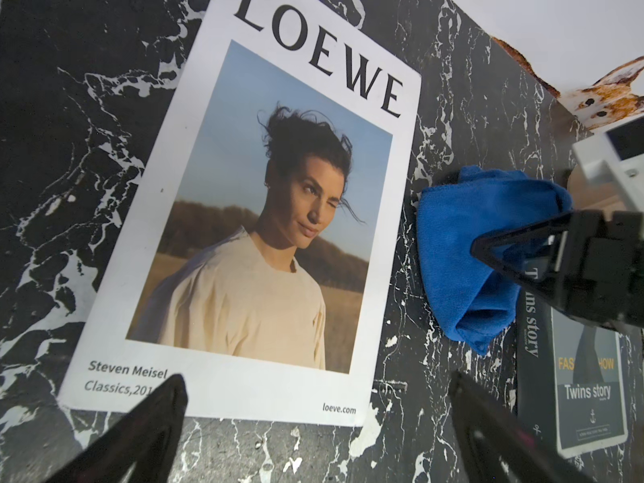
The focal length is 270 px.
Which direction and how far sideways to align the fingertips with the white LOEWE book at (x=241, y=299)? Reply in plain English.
The TCP must translate sideways to align with the white LOEWE book at (x=241, y=299), by 5.8 centimetres to the left.

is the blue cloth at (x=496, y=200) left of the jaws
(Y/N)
N

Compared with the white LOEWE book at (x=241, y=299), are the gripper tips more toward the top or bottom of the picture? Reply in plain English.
The gripper tips are nearer the bottom of the picture than the white LOEWE book at (x=241, y=299).

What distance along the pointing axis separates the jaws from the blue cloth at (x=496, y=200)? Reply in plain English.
The approach-axis offset between the TCP and the blue cloth at (x=496, y=200) is 17.3 centimetres.

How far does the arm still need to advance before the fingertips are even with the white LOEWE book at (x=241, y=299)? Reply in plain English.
Looking down the gripper's axis, the fingertips are behind the white LOEWE book at (x=241, y=299) by 9.2 centimetres.

